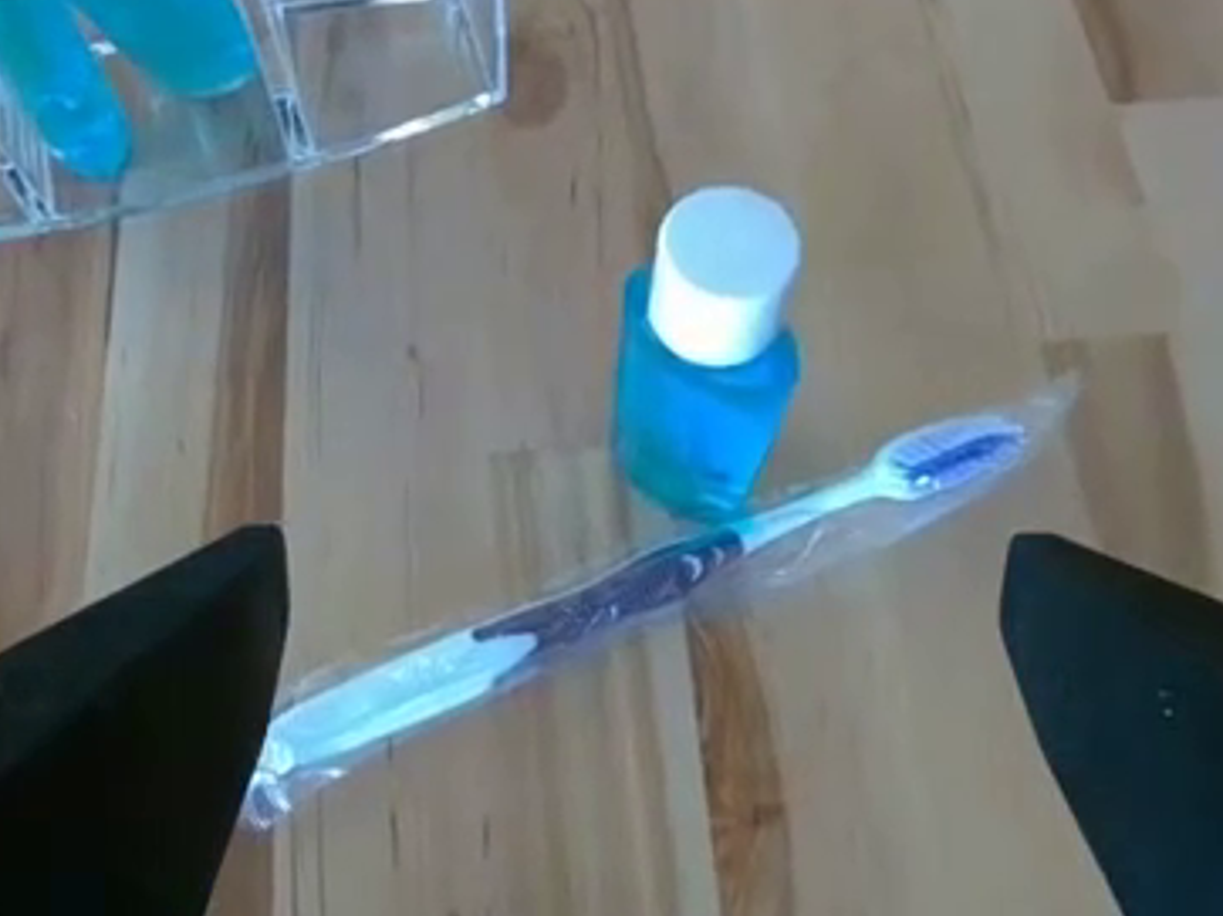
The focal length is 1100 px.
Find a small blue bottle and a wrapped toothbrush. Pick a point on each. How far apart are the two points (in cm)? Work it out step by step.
Small blue bottle: at (707, 346), depth ≈ 18.6 cm
Wrapped toothbrush: at (636, 603), depth ≈ 24.2 cm
Offset across the image ≈ 5.4 cm
Depth offset = 24.2 − 18.6 = 5.6 cm
Total distance = √(offset across the image² + depth offset²) = √(5.4² + 5.6²) = 7.8 cm
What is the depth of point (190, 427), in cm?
26.9
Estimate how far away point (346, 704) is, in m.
0.235
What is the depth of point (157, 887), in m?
0.080
